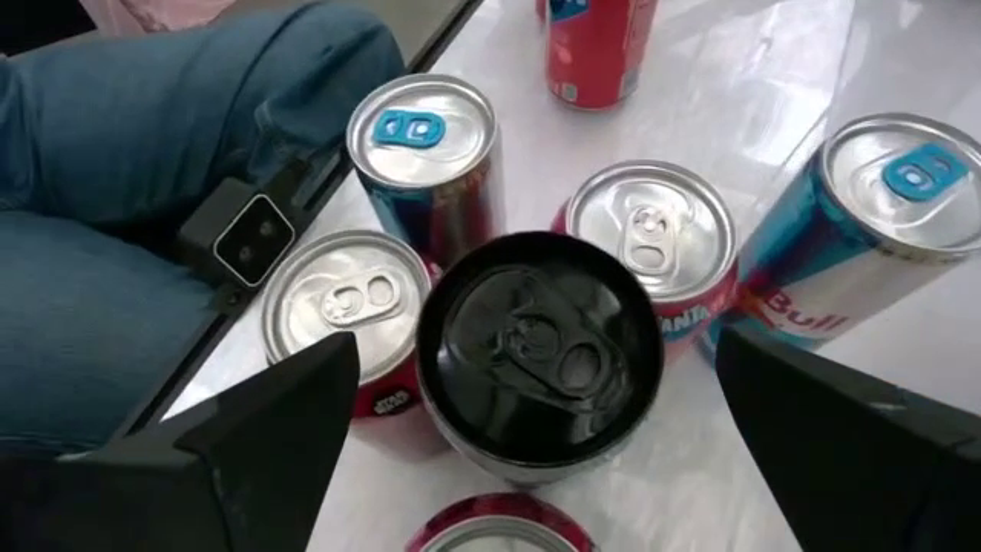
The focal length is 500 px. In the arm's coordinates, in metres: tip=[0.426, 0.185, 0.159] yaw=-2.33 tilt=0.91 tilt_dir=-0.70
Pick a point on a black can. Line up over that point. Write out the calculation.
Black can: pixel (540, 345)
Spot straight below the gripper: (537, 362)
Error right in the picture ≈ 0.000 m
Error up in the picture ≈ 0.004 m
Picture right, in the arm's axes = (cos(yaw), sin(yaw)) = (cos(-2.33), sin(-2.33)) = (-0.688, -0.725)
Picture up, in the arm's axes = (-sin(yaw), cos(yaw)) = (0.725, -0.688)
Move = error right * picture right + error up * picture up = 0.000 * (-0.688, -0.725) + 0.004 * (0.725, -0.688) = (0.003, -0.003) m
New position = tip + move = (0.426, 0.185) + (0.003, -0.003) = (0.429, 0.182) m
Distance to move = sqrt(0.003^2 + (-0.003)^2) = 0.004 m
Lined up already (within 0.02 m)? 0.004 < 0.02, so yes
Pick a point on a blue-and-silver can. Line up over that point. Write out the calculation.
Blue-and-silver can: pixel (423, 137)
Spot straight below the gripper: (537, 362)
Error right in the picture ≈ -0.034 m
Error up in the picture ≈ 0.090 m
Picture right, in the arm's axes = (cos(yaw), sin(yaw)) = (cos(-2.33), sin(-2.33)) = (-0.688, -0.725)
Picture up, in the arm's axes = (-sin(yaw), cos(yaw)) = (0.725, -0.688)
Move = error right * picture right + error up * picture up = -0.034 * (-0.688, -0.725) + 0.090 * (0.725, -0.688) = (0.089, -0.037) m
New position = tip + move = (0.426, 0.185) + (0.089, -0.037) = (0.515, 0.148) m
Distance to move = sqrt(0.089^2 + (-0.037)^2) = 0.096 m
Lined up already (within 0.02 m)? 0.096 >= 0.02, so no
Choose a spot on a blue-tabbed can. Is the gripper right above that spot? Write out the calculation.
Blue-tabbed can: pixel (869, 227)
Spot straight below the gripper: (537, 362)
Error right in the picture ≈ 0.099 m
Error up in the picture ≈ 0.046 m
Picture right, in the arm's axes = (cos(yaw), sin(yaw)) = (cos(-2.33), sin(-2.33)) = (-0.688, -0.725)
Picture up, in the arm's axes = (-sin(yaw), cos(yaw)) = (0.725, -0.688)
Move = error right * picture right + error up * picture up = 0.099 * (-0.688, -0.725) + 0.046 * (0.725, -0.688) = (-0.035, -0.103) m
New position = tip + move = (0.426, 0.185) + (-0.035, -0.103) = (0.391, 0.082) m
Distance to move = sqrt((-0.035)^2 + (-0.103)^2) = 0.109 m
Lined up (within 0.02 m)? 0.109 >= 0.02, so no
